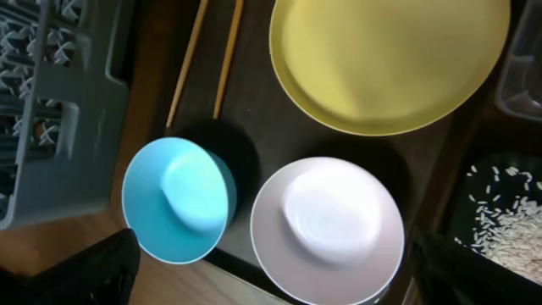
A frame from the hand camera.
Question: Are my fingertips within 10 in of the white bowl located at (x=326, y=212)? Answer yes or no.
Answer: Yes.

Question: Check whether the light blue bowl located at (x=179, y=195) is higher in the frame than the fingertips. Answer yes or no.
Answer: Yes.

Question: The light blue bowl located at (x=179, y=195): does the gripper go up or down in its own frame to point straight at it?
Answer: down

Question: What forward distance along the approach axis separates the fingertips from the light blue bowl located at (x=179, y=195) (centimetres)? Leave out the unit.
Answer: 18.5

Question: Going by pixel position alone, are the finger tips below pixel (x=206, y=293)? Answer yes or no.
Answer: No.

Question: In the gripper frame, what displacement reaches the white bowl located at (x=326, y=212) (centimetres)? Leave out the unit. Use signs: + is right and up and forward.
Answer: 5.2, -8.4, 13.5

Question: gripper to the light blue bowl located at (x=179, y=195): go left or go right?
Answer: left

